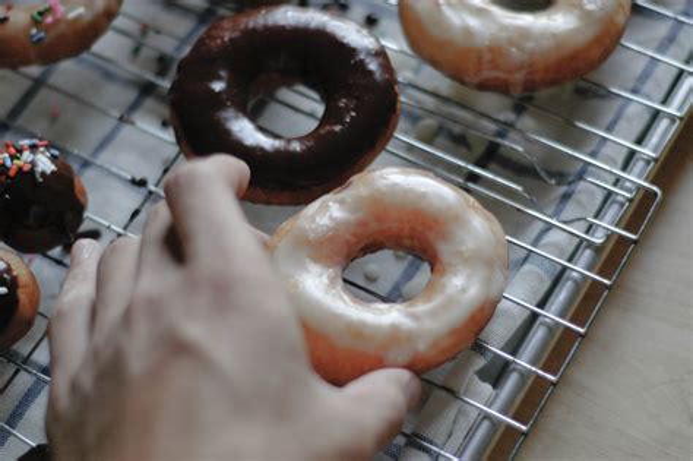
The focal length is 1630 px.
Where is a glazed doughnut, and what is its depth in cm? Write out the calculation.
Pixel: (404, 230)
Edges: (290, 297), (503, 245)
Apparent size = √((503 - 290)² + (297 - 245)²) = 219 px
Real size ≈ 8.2 cm
Distance from the camera = focal length · real size / apparent size = 1630 · 8.2 / 219 = 61.0 cm
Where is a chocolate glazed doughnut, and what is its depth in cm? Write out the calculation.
Pixel: (277, 65)
Edges: (171, 88), (396, 111)
Apparent size = √((396 - 171)² + (111 - 88)²) = 226 px
Real size ≈ 9.2 cm
Distance from the camera = focal length · real size / apparent size = 1630 · 9.2 / 226 = 66.4 cm
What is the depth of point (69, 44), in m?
0.703
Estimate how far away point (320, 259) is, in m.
0.610
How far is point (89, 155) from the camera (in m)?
0.697
